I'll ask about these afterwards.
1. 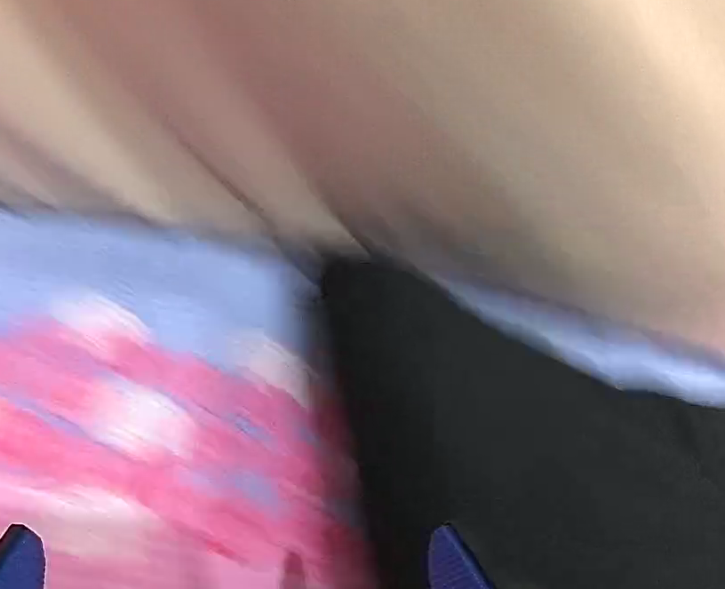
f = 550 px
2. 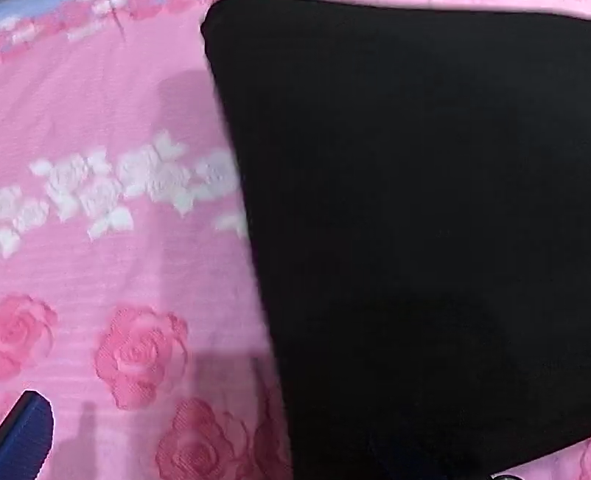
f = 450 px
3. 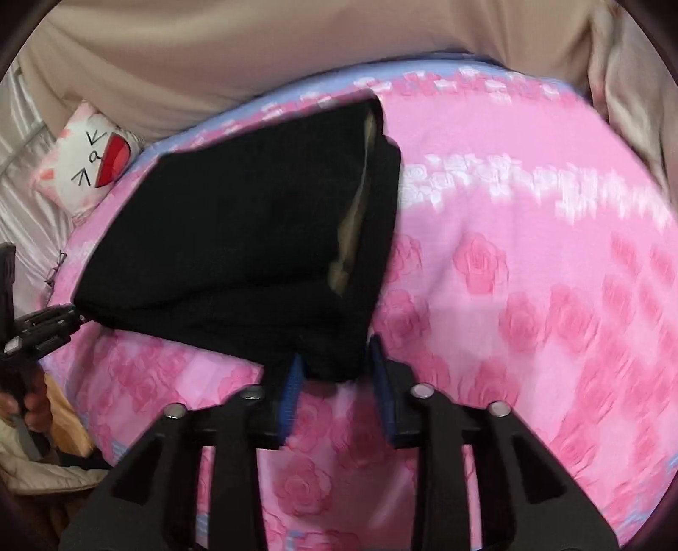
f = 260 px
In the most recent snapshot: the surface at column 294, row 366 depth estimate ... 9.6 cm.
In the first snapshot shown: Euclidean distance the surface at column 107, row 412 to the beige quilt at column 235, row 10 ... 18.0 cm.
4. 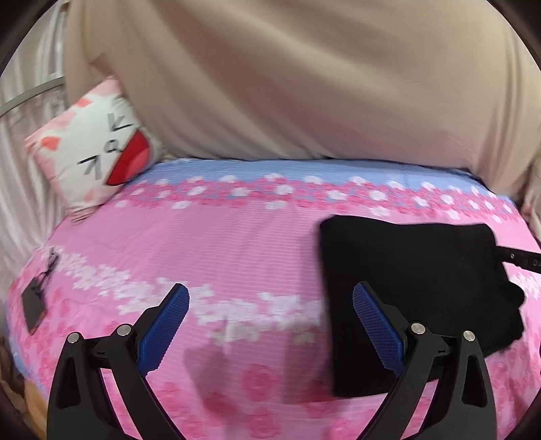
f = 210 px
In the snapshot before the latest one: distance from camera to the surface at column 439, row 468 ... 4.6 cm.
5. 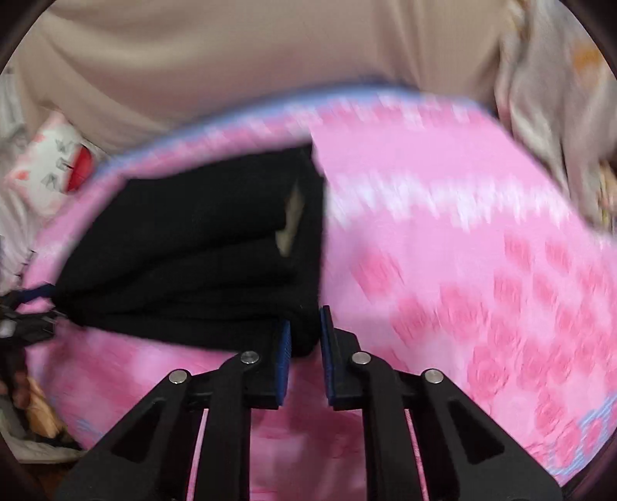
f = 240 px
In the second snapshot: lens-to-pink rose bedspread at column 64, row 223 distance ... 18.9 cm.
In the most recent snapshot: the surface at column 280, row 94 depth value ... 45.8 cm.
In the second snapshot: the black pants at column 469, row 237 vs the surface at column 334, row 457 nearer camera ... The surface at column 334, row 457.
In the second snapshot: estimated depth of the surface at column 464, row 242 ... 15.5 cm.
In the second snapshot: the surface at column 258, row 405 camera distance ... 13.4 cm.
